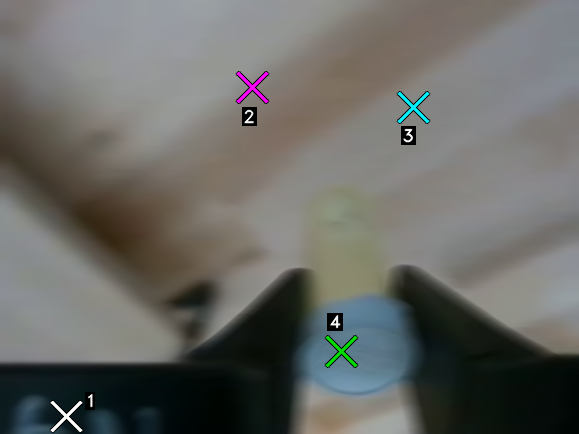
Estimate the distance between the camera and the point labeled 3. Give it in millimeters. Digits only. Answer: 182
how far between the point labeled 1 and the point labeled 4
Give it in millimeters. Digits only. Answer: 53
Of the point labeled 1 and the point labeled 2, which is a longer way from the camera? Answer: point labeled 2
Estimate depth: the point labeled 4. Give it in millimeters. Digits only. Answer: 79
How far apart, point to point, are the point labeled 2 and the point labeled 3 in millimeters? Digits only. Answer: 76
